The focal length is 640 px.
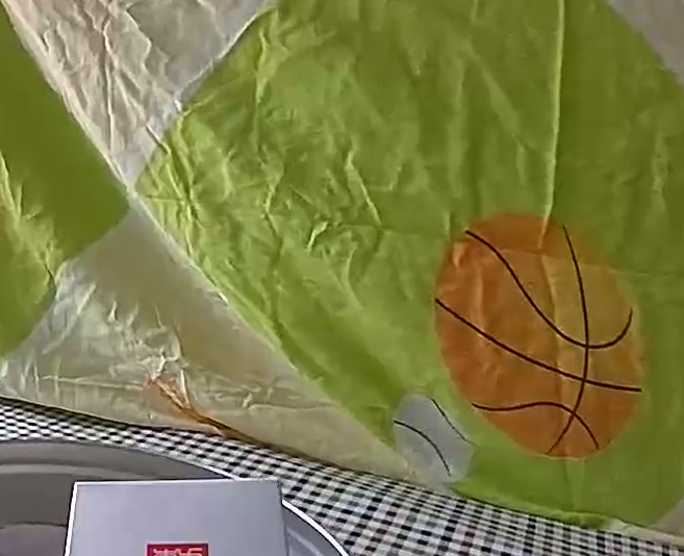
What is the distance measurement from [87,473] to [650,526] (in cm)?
40.1

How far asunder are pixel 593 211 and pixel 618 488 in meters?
0.194

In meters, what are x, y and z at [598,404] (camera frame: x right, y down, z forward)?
(0.181, 0.076, 0.415)

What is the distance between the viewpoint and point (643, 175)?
390mm

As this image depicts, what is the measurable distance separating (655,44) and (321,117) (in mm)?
241

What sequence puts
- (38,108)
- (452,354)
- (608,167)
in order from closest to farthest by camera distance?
(608,167) → (452,354) → (38,108)

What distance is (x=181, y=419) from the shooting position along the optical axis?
50.5 cm

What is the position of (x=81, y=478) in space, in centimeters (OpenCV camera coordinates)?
(-13.5, 10.3, 30.2)

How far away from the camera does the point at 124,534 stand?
0.100 m

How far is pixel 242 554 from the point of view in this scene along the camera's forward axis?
100 mm

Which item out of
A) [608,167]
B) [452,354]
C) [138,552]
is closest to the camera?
[138,552]

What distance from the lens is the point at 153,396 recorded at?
50.6 centimetres

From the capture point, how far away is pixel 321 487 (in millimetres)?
439

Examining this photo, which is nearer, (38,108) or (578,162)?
(578,162)

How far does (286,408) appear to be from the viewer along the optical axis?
0.490 metres

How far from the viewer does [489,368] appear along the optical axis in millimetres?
431

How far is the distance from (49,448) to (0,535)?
0.191 feet

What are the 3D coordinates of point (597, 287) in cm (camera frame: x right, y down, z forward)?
(17.1, -0.2, 40.6)

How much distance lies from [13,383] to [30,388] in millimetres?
18

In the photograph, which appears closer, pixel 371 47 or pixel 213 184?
pixel 371 47

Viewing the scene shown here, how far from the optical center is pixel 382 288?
440 millimetres

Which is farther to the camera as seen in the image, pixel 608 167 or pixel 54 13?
pixel 54 13

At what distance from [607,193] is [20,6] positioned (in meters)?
0.476
